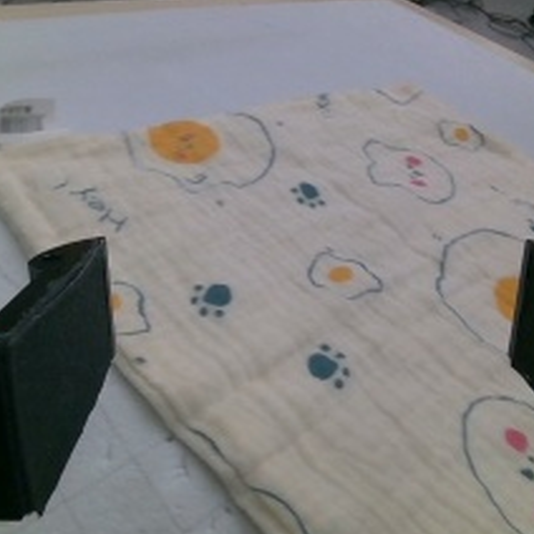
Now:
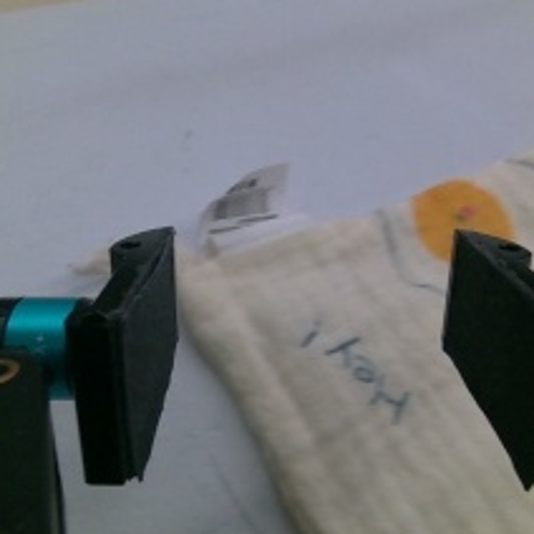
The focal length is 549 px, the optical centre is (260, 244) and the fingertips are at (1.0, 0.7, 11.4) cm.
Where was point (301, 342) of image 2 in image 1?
[52, 188]
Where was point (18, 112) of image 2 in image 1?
out of view
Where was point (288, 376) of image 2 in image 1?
[42, 204]
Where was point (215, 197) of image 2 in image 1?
out of view
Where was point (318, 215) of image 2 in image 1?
[76, 130]
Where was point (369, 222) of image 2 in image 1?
[114, 137]
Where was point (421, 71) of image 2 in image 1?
[173, 66]
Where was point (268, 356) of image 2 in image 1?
[29, 196]
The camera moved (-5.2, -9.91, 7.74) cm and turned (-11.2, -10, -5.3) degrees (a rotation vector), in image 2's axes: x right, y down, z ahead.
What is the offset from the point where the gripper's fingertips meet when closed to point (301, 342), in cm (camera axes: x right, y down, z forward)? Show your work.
Same point in image 1: (52, 188)
Lens distortion: small
Corrected for the turn = (52, 188) rotated by (11.2, 10, 5.3) degrees = (160, 67)
Disparity in y = 67 - 342 = -275 px
Pixels from centre = 67 - 244 = -177 px
Depth = (focal length · move down - pixels from centre · move ahead) / disparity = (549 · (-9.91) - (-177) · 7.74) / (-275) = (-5440.59 - (-1369.98)) / (-275) = -4070.61 / (-275) = 14.8 cm
Right of the camera = (x - centre x) · depth / focal length = (301 - 260) · 14.8 / 549 = 1.1 cm
Down from the camera = (y - centre y) · depth / focal length = (342 - 244) · 14.8 / 549 = 2.6 cm
Offset = (right, down, depth) - fingertips = (1.1, 2.6, 14.8) - (1.0, 0.7, 11.4) = (0.1, 1.9, 3.4) cm
Would closing now pinch that exact spot? no
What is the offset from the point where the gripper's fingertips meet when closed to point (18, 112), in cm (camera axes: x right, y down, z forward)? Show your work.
Same point in image 1: out of view, so can't triangulate
Estimated depth ≈ 18.8 cm
Right of the camera = (x - centre x) · depth / focal length = (18 - 260) · 18.8 / 549 = -8.3 cm
Down from the camera = (y - centre y) · depth / focal length = (112 - 244) · 18.8 / 549 = -4.5 cm
Offset = (right, down, depth) - fingertips = (-8.3, -4.5, 18.8) - (1.0, 0.7, 11.4) = (-9.3, -5.2, 7.4) cm
Would closing now pinch that exact spot? no
